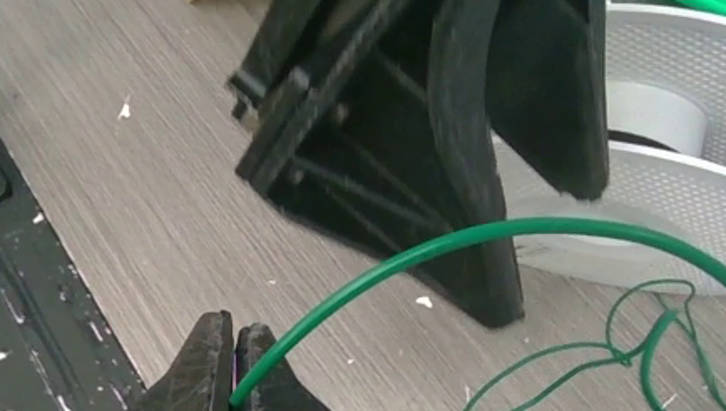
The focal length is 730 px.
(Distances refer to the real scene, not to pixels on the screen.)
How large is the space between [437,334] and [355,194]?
307 millimetres

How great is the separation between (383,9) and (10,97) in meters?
0.54

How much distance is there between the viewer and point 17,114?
0.58m

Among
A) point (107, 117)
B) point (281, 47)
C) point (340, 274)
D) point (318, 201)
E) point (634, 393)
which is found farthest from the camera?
point (107, 117)

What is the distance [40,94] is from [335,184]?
1.575 feet

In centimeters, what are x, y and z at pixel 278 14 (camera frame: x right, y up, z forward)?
(-2.0, 4.5, 17.2)

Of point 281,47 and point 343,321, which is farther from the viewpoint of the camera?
point 343,321

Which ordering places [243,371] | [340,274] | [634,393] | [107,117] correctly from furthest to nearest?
[107,117] > [340,274] > [634,393] > [243,371]

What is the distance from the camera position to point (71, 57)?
1.943ft

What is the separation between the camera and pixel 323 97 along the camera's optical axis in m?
0.16

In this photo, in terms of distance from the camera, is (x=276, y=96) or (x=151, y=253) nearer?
(x=276, y=96)

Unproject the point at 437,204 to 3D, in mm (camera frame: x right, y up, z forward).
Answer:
(18, 0, 187)

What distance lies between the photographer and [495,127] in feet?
0.80

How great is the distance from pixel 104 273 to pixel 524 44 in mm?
399

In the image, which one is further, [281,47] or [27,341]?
[27,341]

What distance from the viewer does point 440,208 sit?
0.615 feet

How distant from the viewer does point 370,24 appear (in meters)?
0.15

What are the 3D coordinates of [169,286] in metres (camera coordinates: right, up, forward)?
(-0.142, -0.059, 0.515)

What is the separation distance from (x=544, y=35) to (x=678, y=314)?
1.039ft

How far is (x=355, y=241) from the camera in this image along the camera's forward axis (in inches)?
7.89

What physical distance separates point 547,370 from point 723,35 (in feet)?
0.75

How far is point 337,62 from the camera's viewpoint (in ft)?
0.53

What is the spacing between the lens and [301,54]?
18.1cm
